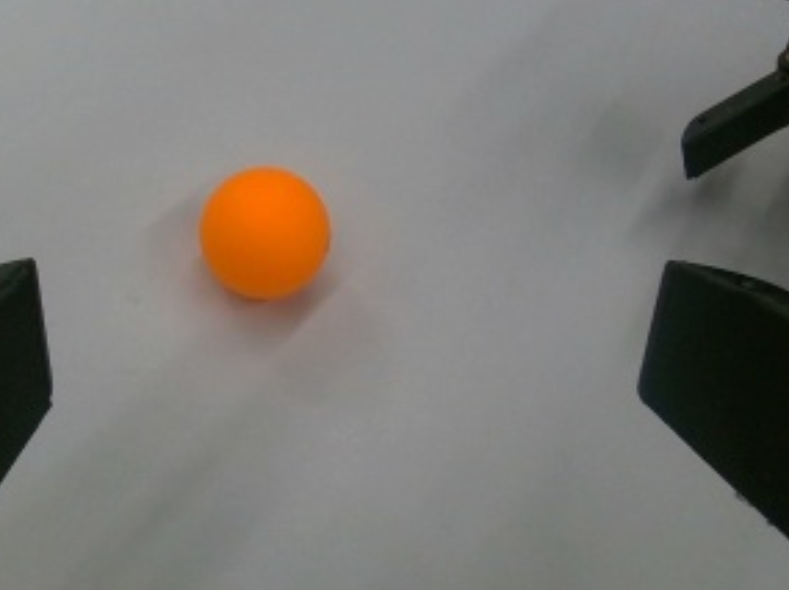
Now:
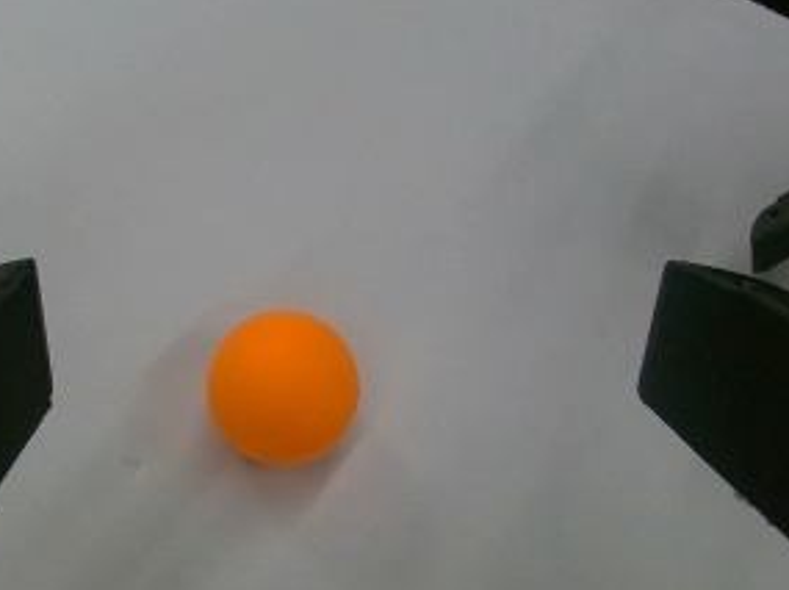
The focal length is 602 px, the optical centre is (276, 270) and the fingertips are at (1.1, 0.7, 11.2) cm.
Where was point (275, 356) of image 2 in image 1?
[258, 199]
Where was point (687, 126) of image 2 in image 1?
[646, 65]
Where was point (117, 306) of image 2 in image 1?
[121, 180]
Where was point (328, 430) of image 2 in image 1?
[301, 268]
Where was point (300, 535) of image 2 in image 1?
[276, 363]
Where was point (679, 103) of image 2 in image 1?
[640, 46]
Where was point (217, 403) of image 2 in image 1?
[207, 241]
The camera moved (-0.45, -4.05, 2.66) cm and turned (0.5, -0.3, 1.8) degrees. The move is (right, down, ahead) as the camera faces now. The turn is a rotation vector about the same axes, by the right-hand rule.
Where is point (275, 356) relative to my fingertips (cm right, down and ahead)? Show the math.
Match in image 1: (258, 199)
Lens distortion: small
Without the rotation = (258, 199) rotated by (-0.5, 0.3, -1.8) degrees = (259, 205)
Disparity in y = 205 - 356 = -151 px
Pixels from centre = 205 - 270 = -65 px
Depth = (focal length * move down - pixels from centre * move ahead) / disparity = (602 * (-4.05) - (-65) * 2.66) / (-151) = (-2438.1 - (-172.9)) / (-151) = -2265.2 / (-151) = 15.0 cm
Right of the camera = (x - centre x) * depth / focal length = (275 - 276) * 15.0 / 602 = 0.0 cm
Down from the camera = (y - centre y) * depth / focal length = (356 - 270) * 15.0 / 602 = 2.1 cm
From the fingertips = (right, down, depth) - fingertips = (0.0, 2.1, 15.0) - (1.1, 0.7, 11.2) = (-1.1, 1.4, 3.8) cm
Between the fingers? no
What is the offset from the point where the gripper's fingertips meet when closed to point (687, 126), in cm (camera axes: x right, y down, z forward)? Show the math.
Match in image 1: (646, 65)
Lens distortion: small
Without the rotation = (646, 65) rotated by (-0.5, 0.3, -1.8) degrees = (643, 59)
Disparity in y = 59 - 126 = -67 px
Pixels from centre = 59 - 270 = -211 px
Depth = (focal length * move down - pixels from centre * move ahead) / disparity = (602 * (-4.05) - (-211) * 2.66) / (-67) = (-2438.1 - (-561.26)) / (-67) = -1876.84 / (-67) = 28.0 cm
Right of the camera ~ 19.3 cm
Down from the camera ~ -6.8 cm
From the fingertips = (right, down, depth) - fingertips = (19.3, -6.8, 28.0) - (1.1, 0.7, 11.2) = (18.2, -7.5, 16.8) cm
Between the fingers? no
